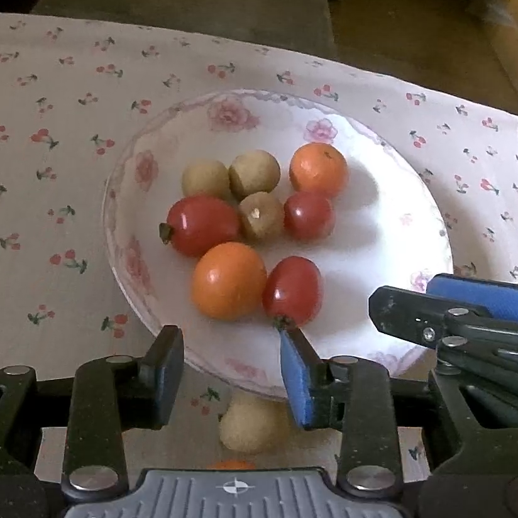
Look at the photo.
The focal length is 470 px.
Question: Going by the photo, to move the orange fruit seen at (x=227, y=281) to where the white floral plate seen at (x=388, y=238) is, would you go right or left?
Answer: Right

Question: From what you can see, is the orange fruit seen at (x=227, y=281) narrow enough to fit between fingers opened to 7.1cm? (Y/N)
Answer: Y

